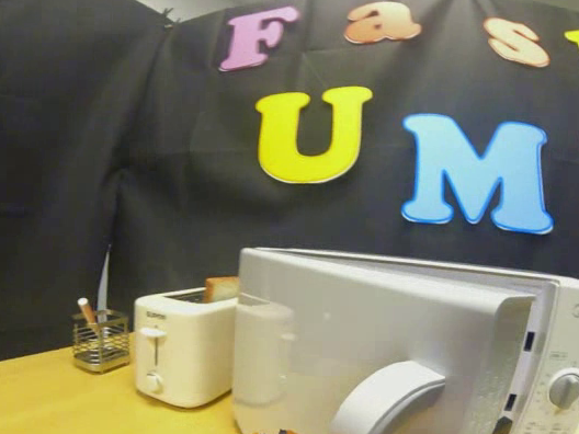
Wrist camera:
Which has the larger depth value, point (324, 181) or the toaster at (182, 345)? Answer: point (324, 181)
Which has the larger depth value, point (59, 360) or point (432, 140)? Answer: point (432, 140)
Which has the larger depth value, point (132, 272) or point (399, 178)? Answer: point (132, 272)
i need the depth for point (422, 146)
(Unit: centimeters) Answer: 79.9 centimetres
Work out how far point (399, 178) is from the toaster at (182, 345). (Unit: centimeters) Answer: 63.1 centimetres
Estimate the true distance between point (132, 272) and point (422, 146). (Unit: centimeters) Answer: 88.8 centimetres
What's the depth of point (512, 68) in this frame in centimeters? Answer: 76.1 centimetres
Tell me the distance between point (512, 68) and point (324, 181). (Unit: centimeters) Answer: 65.7 centimetres
